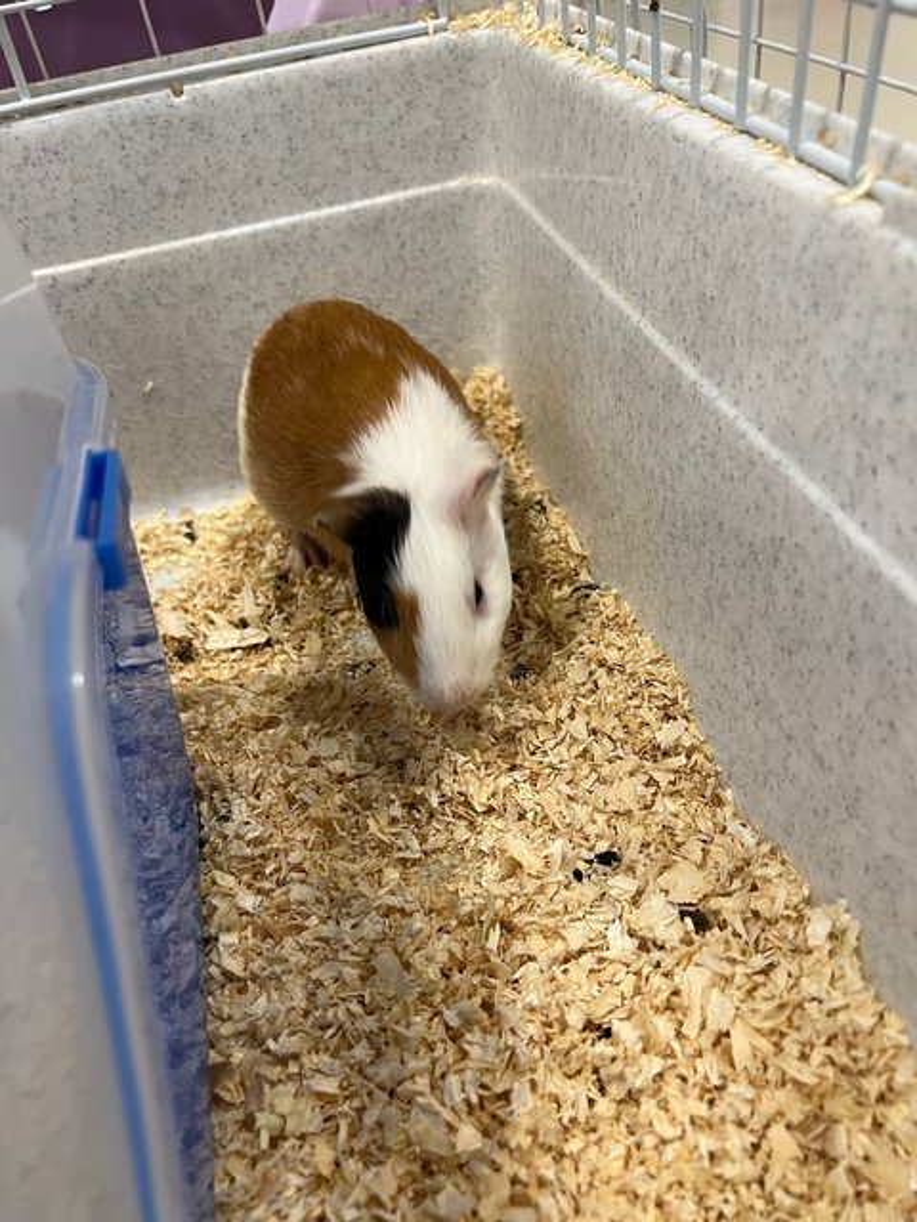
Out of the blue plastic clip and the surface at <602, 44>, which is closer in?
blue plastic clip
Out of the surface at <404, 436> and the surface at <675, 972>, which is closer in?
surface at <675, 972>
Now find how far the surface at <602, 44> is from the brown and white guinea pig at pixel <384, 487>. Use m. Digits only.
0.189
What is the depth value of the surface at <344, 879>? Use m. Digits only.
0.587
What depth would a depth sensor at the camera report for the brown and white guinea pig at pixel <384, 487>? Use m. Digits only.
0.618
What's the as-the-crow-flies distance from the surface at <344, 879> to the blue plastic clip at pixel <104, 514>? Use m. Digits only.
0.183
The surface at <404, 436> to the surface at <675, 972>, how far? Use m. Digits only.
0.240
